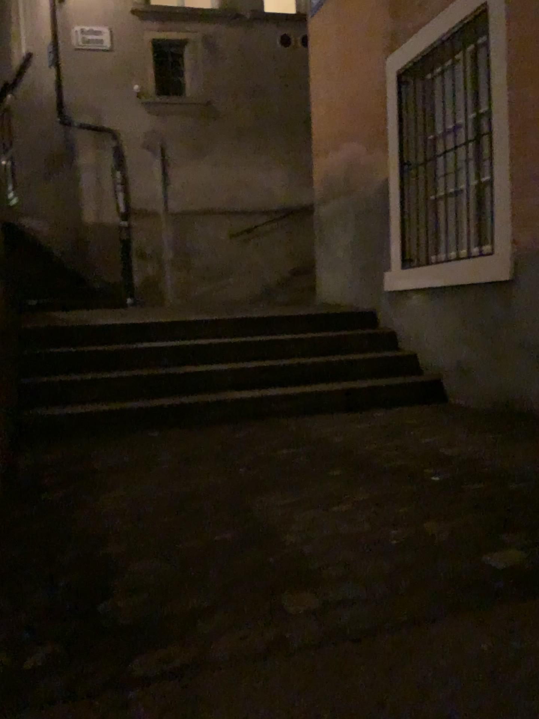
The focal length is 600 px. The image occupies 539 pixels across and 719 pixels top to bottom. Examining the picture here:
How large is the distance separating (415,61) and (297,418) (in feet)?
8.81

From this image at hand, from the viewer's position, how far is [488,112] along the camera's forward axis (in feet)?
11.4

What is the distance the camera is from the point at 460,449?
2725 mm

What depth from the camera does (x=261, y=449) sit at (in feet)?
9.51

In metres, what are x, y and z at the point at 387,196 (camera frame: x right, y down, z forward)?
(0.92, -1.20, 4.65)

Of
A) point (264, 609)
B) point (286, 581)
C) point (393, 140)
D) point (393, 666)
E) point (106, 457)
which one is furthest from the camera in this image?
point (393, 140)

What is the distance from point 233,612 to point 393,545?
0.54 metres

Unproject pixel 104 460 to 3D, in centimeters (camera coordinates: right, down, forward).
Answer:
(-76, 50, 277)

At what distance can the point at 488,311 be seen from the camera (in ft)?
11.6

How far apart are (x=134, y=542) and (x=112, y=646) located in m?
0.56

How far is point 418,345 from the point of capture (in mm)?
4340

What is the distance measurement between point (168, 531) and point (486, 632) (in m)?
1.00

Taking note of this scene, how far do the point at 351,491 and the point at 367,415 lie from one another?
4.68ft

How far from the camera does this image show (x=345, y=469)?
2.49 m

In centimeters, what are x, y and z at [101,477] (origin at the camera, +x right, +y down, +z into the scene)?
(-70, 52, 251)

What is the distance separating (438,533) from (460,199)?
8.70ft

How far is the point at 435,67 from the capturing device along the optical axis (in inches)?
163

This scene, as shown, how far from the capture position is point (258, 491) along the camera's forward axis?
2.25 m

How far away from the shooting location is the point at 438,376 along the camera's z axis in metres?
4.09

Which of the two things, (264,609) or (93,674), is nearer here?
(93,674)

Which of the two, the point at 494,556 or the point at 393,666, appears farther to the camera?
the point at 494,556

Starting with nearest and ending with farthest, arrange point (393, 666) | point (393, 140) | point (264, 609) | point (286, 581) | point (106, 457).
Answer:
point (393, 666)
point (264, 609)
point (286, 581)
point (106, 457)
point (393, 140)
